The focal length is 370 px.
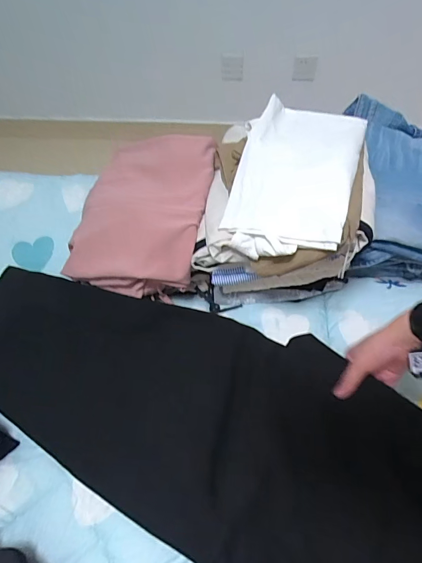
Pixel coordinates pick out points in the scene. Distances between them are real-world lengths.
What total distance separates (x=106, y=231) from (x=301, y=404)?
446 mm

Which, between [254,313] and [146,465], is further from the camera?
[254,313]

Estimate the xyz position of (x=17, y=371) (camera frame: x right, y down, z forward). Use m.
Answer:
(-0.334, 0.155, 0.632)

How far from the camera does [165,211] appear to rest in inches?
25.18

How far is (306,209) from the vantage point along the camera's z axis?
1.691ft

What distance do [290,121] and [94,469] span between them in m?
0.632

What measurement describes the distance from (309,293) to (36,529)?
0.582 m

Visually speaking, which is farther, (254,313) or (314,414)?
(254,313)

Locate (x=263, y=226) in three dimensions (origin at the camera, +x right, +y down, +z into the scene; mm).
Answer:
(75, -78, 521)

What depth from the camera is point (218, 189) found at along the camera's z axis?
25.34 inches

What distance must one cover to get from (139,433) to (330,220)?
448 mm

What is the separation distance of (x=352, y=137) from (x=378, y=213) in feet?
0.430

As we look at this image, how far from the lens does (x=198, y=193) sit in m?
0.651

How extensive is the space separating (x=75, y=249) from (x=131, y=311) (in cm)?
15.0

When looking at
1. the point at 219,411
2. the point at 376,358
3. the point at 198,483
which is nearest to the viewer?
the point at 376,358

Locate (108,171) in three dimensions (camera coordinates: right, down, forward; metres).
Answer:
(-0.212, -0.228, 0.754)

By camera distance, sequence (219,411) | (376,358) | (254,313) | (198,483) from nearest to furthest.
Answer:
(376,358)
(198,483)
(219,411)
(254,313)

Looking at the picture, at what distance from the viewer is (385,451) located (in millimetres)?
554

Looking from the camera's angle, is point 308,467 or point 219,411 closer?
point 308,467

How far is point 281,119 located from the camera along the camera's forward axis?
58.9 cm

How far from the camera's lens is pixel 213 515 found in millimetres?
528

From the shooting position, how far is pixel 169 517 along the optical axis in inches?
20.94

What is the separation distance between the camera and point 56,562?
0.518 meters
